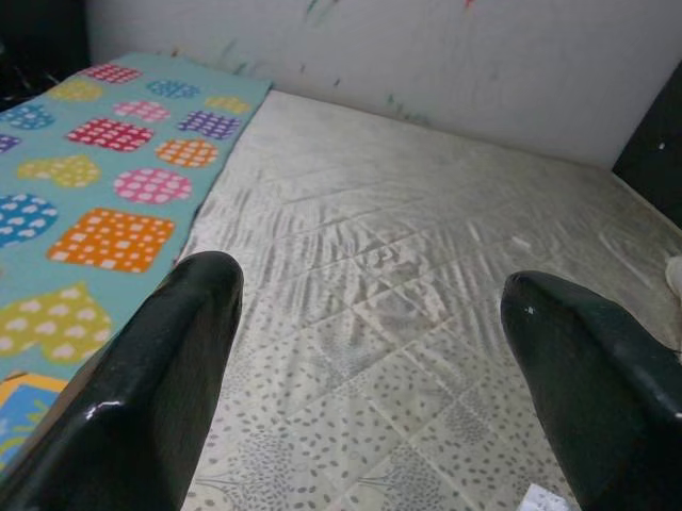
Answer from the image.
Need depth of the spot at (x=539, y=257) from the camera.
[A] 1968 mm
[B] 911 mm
B
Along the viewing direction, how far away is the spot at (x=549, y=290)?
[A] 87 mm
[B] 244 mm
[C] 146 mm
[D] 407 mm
A
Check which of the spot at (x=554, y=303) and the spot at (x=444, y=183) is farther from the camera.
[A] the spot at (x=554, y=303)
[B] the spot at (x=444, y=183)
B
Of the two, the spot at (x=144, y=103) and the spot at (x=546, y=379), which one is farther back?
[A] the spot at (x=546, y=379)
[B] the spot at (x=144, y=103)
B
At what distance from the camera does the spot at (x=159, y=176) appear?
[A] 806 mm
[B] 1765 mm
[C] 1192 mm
A
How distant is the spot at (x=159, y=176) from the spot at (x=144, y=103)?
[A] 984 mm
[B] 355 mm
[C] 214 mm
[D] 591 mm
B
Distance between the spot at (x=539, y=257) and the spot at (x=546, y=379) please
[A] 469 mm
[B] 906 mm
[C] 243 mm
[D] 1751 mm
B
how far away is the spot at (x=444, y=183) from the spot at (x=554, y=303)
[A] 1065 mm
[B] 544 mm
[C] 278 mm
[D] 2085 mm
A
